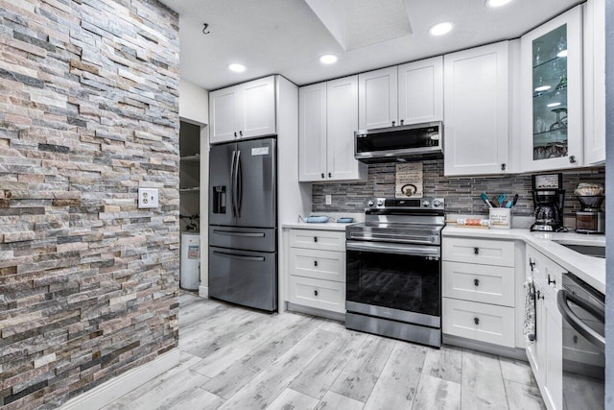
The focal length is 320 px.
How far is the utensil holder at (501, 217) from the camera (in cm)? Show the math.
Edges: (488, 217), (511, 217)
Actual size: about 17.8 cm
Apparent size = 511 - 488 = 23 px
Distance = focal length * actual size / apparent size = 320 * 17.8 / 23 = 247.7 cm
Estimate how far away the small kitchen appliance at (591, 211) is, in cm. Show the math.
Edges: (589, 195), (589, 233)
Actual size: about 24.9 cm
Apparent size = 233 - 195 = 38 px
Distance = focal length * actual size / apparent size = 320 * 24.9 / 38 = 209.7 cm
